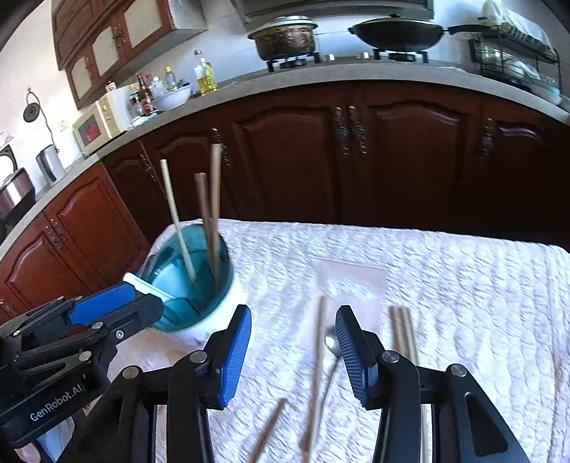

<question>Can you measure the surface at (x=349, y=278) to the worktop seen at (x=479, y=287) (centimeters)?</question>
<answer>19.0 cm</answer>
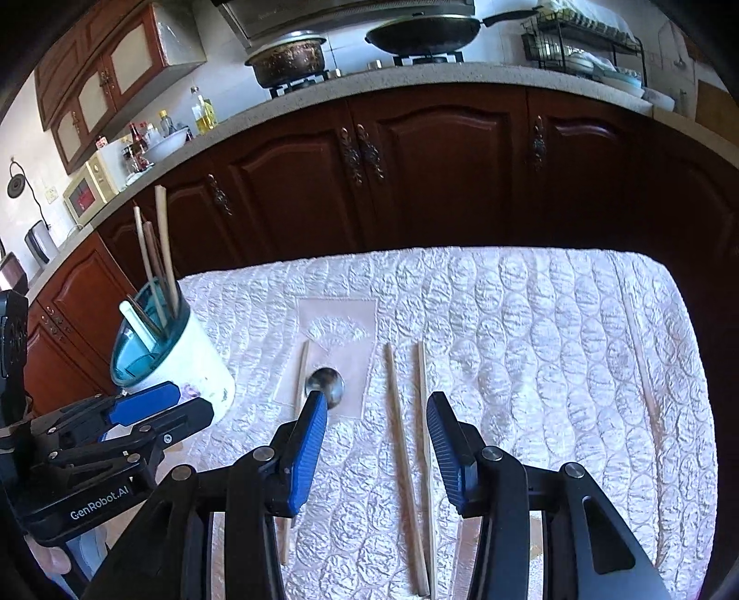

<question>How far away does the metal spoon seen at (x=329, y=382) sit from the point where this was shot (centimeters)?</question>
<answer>26.4 cm</answer>
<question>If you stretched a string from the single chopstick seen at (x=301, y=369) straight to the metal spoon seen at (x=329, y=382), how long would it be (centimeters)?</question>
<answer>4.4 cm</answer>
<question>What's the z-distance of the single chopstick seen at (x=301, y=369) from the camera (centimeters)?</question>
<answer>29.2 cm</answer>
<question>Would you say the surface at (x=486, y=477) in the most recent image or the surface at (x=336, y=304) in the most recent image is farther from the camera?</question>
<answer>the surface at (x=336, y=304) in the most recent image</answer>
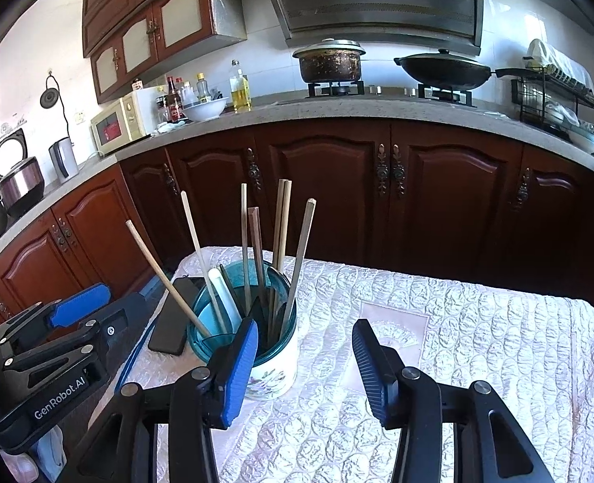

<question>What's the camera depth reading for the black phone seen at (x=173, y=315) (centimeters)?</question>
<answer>39.1 cm</answer>
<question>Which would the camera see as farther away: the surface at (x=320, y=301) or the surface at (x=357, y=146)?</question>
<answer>the surface at (x=357, y=146)</answer>
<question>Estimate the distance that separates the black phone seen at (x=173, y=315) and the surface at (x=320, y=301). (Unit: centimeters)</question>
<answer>26.0 cm</answer>
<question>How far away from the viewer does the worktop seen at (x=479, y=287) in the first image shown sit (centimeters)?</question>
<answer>23.1 cm</answer>
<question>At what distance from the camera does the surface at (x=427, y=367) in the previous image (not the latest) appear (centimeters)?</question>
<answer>26.9 cm</answer>
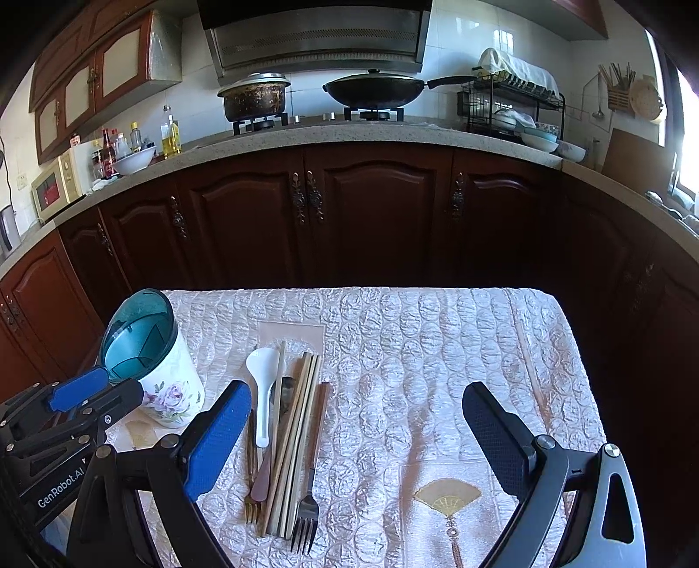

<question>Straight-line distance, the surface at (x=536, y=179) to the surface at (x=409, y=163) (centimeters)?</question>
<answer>42.0 cm</answer>
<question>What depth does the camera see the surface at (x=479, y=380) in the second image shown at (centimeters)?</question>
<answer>24.8 cm</answer>
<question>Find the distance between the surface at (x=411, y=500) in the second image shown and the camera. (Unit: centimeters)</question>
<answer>18.8 cm</answer>
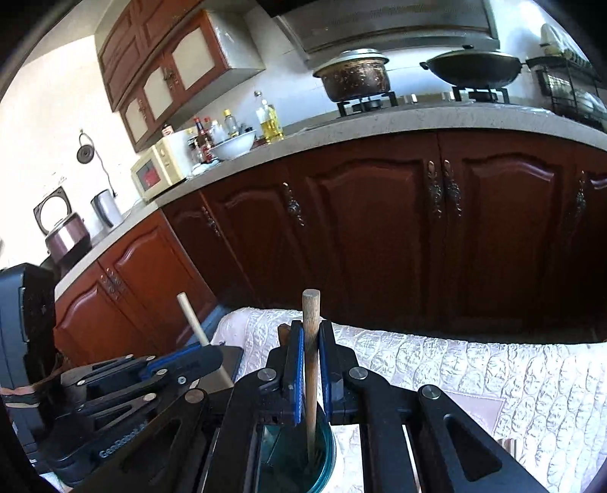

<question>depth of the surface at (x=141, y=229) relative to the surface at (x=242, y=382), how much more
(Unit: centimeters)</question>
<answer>83.4 cm</answer>
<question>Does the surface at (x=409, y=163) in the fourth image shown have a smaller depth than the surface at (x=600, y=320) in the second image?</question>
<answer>nope</answer>
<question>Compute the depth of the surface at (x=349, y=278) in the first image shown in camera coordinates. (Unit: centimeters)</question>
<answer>30.9 cm</answer>
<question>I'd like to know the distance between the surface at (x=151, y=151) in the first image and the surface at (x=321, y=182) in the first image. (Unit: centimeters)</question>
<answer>69.2 cm</answer>
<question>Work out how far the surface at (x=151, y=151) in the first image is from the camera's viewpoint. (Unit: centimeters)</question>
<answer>82.1 cm</answer>
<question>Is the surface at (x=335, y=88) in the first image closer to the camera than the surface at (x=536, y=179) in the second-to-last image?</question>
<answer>yep</answer>
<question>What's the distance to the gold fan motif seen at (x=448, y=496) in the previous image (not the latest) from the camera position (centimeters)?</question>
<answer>21.1 cm</answer>
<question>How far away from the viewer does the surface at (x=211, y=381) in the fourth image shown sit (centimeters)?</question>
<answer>33.3 cm</answer>
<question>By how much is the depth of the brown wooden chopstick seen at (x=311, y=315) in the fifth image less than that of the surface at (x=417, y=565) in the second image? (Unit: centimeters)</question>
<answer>4.0 cm</answer>
